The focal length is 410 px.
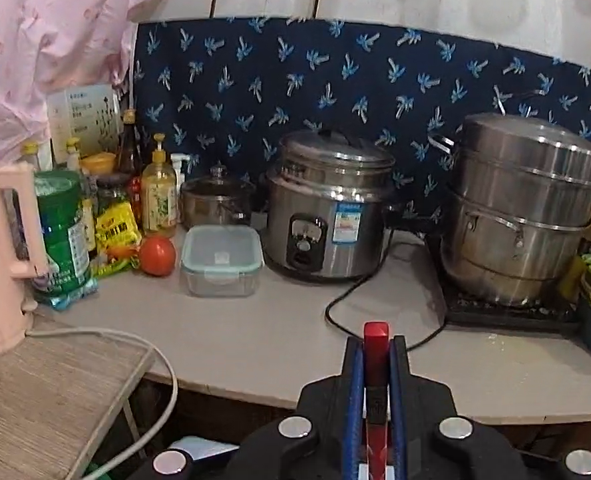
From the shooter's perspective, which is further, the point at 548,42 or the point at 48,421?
the point at 548,42

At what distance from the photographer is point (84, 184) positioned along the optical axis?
2.591ft

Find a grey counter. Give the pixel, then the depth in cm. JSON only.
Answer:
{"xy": [255, 335], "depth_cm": 63.1}

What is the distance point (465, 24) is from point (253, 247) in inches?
30.87

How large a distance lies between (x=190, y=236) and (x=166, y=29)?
0.568 m

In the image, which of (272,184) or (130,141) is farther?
(130,141)

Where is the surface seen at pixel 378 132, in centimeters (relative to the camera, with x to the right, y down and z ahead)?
(19.4, -25.9, 94.6)

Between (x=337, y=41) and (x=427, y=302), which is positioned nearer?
(x=427, y=302)

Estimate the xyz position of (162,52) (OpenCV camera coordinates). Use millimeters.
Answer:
(-372, -485, 965)

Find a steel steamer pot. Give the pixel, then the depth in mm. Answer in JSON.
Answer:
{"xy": [522, 222], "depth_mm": 584}

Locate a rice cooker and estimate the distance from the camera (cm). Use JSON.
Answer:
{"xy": [329, 222], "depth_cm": 73.1}

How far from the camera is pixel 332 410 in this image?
0.281 ft

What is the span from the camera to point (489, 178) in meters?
0.614

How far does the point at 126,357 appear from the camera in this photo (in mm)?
512

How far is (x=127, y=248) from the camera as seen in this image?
776mm

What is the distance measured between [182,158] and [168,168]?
0.108 m

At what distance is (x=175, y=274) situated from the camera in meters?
0.783

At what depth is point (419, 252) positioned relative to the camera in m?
0.979

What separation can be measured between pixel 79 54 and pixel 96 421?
0.784 metres

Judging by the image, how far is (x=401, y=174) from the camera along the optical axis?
0.990 m
